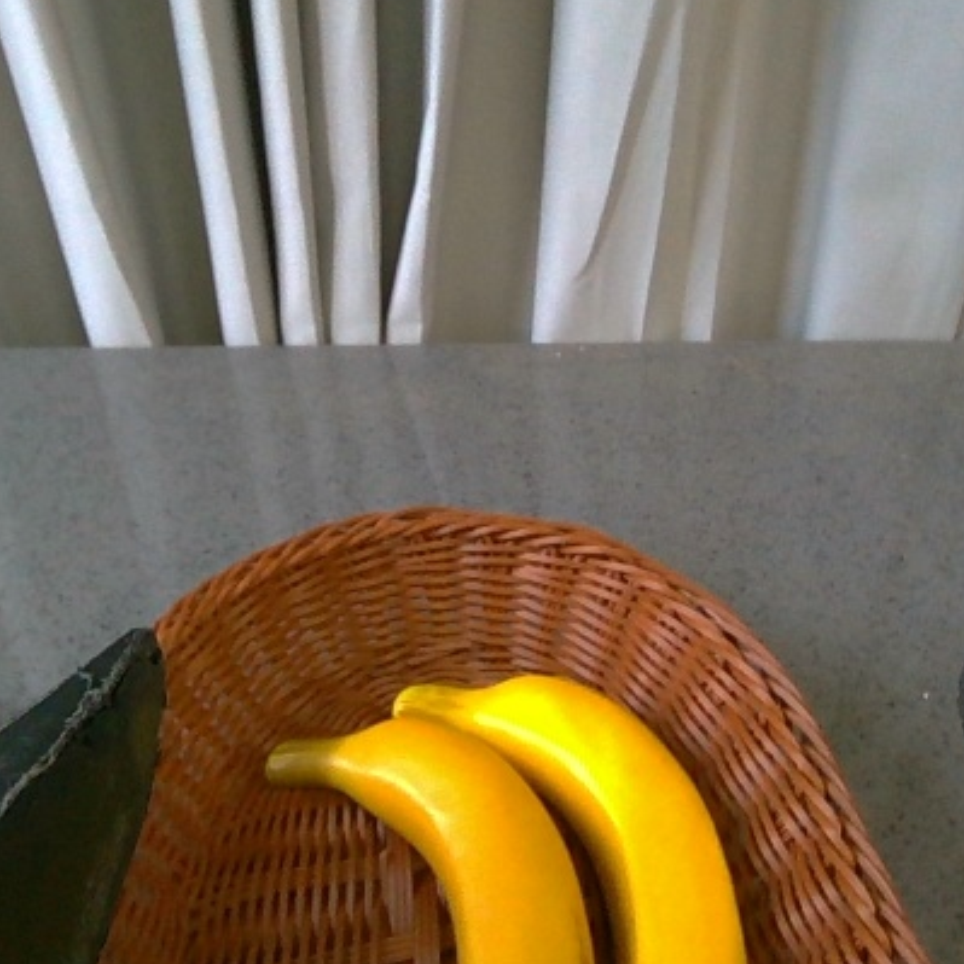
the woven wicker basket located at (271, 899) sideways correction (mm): 78 to the left
